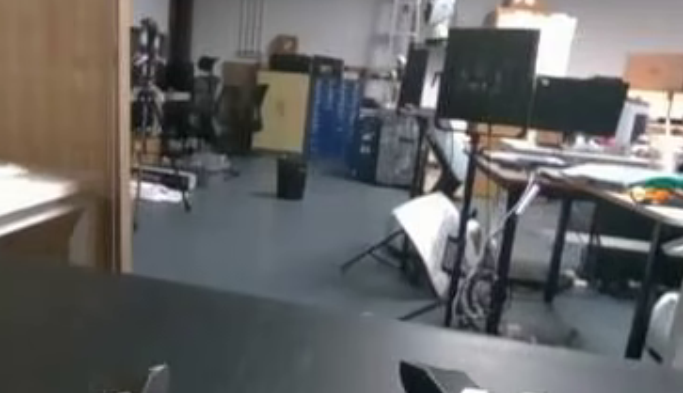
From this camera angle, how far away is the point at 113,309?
0.56 metres

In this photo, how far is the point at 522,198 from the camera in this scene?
2.13 meters

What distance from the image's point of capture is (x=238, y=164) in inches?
270.43

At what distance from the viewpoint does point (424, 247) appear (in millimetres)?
3249

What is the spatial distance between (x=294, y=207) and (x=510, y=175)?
9.781 ft

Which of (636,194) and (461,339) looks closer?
(461,339)

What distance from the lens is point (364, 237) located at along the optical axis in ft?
14.14

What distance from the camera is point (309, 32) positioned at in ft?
25.97

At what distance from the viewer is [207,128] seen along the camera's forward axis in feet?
22.12

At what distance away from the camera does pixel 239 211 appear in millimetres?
4695

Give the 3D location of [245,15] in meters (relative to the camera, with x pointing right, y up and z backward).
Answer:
(-1.239, 2.291, -7.927)

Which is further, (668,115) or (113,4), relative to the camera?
(668,115)

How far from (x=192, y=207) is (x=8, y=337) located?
4267 millimetres

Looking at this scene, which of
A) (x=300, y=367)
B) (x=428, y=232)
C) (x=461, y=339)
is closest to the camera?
(x=300, y=367)

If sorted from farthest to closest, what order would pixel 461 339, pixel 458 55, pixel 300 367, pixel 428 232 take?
pixel 428 232, pixel 458 55, pixel 461 339, pixel 300 367

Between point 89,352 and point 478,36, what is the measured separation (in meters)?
1.99

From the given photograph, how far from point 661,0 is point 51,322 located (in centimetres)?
805.9

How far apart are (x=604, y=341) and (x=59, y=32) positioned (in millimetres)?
2568

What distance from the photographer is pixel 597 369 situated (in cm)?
57.0

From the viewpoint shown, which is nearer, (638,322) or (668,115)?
(638,322)

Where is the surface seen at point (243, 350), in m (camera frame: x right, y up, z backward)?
(-0.084, -0.131, -0.515)

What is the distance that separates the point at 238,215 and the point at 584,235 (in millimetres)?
2333

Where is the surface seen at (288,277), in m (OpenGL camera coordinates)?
(-0.287, -0.432, -3.287)
